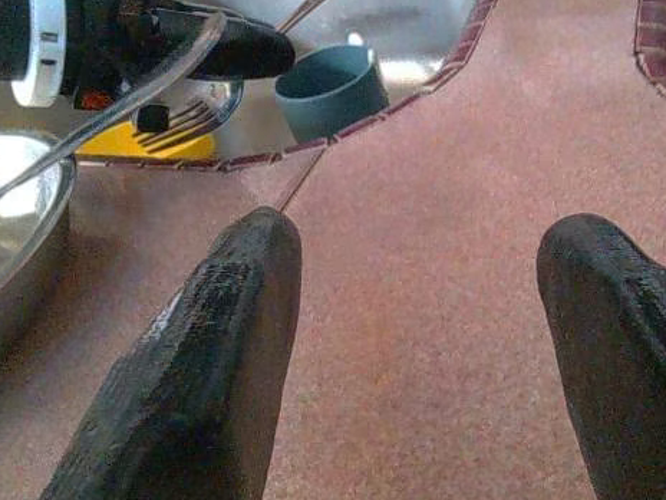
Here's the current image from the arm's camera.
camera-to-counter at pixel x=484, y=157 distance: 18.1 cm.
pixel x=88, y=244 depth (from camera): 21.3 cm.
measured distance the counter at pixel x=484, y=157 to pixel x=540, y=19: 9.7 cm.
